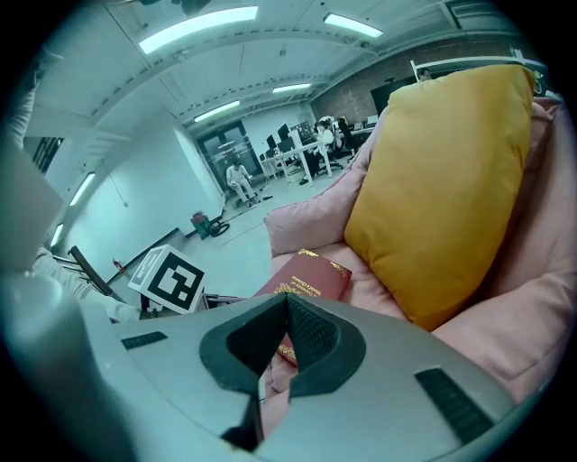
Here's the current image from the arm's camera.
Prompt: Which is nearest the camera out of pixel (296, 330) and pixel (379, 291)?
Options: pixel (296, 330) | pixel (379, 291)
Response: pixel (296, 330)

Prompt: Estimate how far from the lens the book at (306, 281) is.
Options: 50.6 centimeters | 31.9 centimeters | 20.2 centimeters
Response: 31.9 centimeters

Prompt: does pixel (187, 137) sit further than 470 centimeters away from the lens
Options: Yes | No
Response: No

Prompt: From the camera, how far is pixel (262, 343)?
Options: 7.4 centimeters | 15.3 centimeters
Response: 7.4 centimeters

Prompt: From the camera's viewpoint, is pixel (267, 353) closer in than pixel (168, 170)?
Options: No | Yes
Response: Yes

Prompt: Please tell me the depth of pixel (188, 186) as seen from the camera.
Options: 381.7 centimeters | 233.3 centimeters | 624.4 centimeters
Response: 233.3 centimeters

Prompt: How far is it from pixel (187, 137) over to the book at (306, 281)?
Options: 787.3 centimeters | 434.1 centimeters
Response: 434.1 centimeters

